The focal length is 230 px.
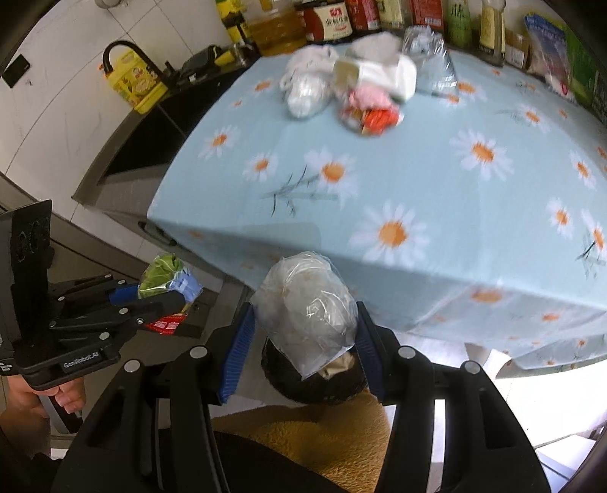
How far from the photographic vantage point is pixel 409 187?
16.4 centimetres

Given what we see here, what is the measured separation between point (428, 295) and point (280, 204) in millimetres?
153

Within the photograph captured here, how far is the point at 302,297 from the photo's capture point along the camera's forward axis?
98 millimetres

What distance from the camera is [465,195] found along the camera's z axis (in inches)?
5.76

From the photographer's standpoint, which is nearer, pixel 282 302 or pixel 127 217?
pixel 282 302

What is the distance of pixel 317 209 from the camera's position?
0.596 feet

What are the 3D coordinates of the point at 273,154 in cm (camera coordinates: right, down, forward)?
(-2.7, -9.9, 22.3)

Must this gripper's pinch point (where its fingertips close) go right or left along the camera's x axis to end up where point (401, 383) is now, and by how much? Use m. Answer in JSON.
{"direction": "right", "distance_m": 0.033}

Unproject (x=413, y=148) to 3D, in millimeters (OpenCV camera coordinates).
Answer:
(101, -92, 176)

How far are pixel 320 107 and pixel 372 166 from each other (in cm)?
9.9

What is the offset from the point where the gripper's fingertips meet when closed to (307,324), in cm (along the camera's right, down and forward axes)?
(0.2, -0.6, -3.4)

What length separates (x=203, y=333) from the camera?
1.123 metres

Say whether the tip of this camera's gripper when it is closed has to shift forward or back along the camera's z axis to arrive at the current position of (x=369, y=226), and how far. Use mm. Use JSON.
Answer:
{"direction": "forward", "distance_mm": 34}

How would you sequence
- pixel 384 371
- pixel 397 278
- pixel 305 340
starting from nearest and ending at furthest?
pixel 384 371 < pixel 305 340 < pixel 397 278

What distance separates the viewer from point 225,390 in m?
0.065

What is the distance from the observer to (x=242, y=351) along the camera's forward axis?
0.091 m

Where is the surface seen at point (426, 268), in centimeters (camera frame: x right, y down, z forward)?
(8.4, 1.1, 13.9)

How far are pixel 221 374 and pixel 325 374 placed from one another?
505 millimetres

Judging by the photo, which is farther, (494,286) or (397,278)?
(397,278)

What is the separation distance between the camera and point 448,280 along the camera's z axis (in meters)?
0.137

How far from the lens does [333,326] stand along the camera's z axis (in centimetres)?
9.5

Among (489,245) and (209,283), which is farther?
(209,283)

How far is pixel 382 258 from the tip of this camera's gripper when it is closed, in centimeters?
6.7

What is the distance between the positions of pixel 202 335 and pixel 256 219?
1.150 metres

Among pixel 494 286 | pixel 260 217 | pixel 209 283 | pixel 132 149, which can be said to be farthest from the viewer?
pixel 209 283

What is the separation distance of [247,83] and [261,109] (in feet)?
0.426

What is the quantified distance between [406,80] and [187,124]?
2.269 feet
